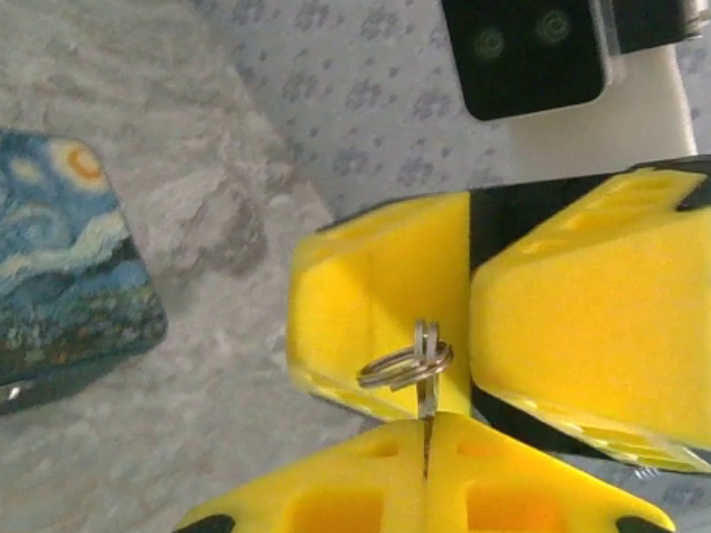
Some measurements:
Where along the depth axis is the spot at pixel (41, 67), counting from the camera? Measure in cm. 47.7
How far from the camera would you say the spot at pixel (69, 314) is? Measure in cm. 30.2
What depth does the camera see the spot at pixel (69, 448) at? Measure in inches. 13.9
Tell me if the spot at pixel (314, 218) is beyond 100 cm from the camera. No
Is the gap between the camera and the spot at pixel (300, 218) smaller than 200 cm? Yes
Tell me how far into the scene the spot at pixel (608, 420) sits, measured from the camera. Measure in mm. 78
